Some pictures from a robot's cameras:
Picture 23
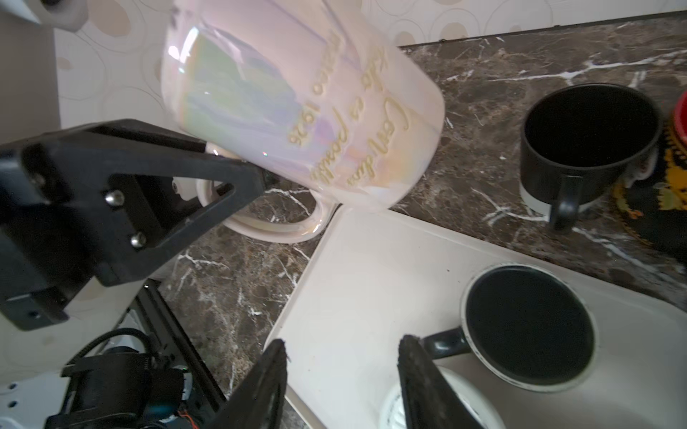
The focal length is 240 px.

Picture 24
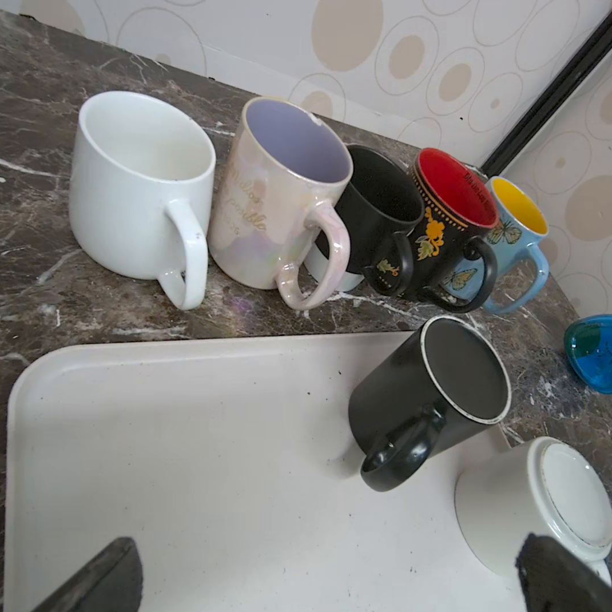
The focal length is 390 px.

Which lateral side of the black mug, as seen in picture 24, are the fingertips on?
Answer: Left
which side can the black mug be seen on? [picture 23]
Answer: Right
